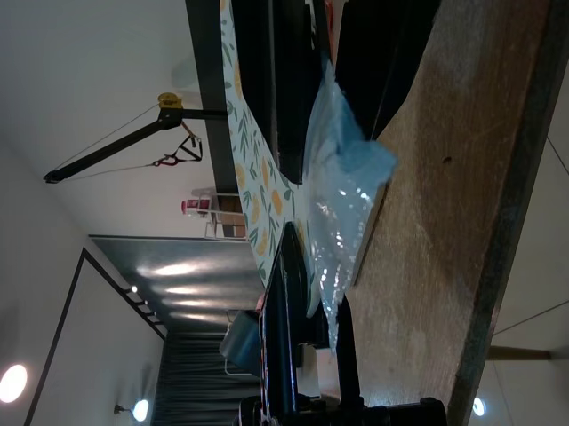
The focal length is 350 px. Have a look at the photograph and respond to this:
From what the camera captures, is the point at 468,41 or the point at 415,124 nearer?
the point at 468,41

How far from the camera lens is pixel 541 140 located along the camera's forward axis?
0.127m

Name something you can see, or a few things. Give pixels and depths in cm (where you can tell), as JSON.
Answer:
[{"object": "bag", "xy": [342, 196]}, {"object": "plate", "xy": [250, 169], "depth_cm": 17.8}]

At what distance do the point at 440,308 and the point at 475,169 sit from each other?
3.01 inches

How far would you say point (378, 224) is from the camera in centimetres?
27.3

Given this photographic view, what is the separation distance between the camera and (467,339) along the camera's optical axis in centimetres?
16.2

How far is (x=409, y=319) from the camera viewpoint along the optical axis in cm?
21.9

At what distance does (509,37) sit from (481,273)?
9.2cm

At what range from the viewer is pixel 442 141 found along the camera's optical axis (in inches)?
6.98

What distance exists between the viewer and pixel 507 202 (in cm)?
13.6

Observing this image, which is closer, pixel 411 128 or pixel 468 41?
pixel 468 41

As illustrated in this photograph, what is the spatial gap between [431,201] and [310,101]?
0.469ft

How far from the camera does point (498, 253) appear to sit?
0.477 ft

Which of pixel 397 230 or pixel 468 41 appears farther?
pixel 397 230

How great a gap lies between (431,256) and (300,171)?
5.55 inches

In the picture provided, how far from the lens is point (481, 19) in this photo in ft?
0.459

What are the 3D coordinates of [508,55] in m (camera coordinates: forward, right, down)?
(0.127, 0.082, -0.060)

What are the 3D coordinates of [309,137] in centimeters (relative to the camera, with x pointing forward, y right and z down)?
(7.5, 0.6, -1.7)
